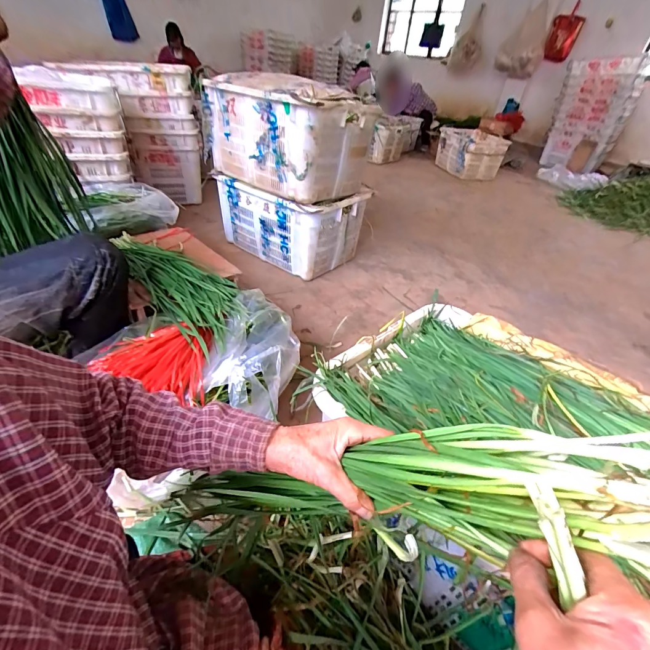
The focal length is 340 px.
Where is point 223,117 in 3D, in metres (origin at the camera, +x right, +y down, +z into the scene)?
(-0.381, -0.777, 1.280)

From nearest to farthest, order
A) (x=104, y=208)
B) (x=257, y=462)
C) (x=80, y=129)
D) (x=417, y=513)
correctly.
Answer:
(x=417, y=513) < (x=257, y=462) < (x=104, y=208) < (x=80, y=129)

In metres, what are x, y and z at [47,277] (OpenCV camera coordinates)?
(-0.549, -0.094, 0.676)

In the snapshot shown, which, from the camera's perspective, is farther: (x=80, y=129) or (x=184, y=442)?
(x=80, y=129)

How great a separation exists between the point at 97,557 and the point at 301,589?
0.334 m

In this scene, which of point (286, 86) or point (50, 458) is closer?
point (50, 458)

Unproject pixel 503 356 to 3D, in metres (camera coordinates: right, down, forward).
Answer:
(0.395, 0.070, 0.759)

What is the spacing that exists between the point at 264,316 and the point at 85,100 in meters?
1.078

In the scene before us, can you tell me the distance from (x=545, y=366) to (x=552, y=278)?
4.742 ft

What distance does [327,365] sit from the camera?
66.1cm

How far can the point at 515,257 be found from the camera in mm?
2078

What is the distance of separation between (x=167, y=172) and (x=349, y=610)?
6.730ft

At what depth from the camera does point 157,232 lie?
120.3 centimetres

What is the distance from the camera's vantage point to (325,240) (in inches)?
58.73

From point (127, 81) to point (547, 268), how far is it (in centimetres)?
234.9

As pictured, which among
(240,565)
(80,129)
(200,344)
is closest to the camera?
(240,565)

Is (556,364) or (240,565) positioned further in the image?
(556,364)

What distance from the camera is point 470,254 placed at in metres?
2.064

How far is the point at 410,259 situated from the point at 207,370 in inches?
57.47

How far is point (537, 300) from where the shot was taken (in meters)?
1.743

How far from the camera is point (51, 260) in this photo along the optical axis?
678 millimetres

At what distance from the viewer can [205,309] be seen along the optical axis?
2.894 feet

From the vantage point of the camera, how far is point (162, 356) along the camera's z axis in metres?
0.792
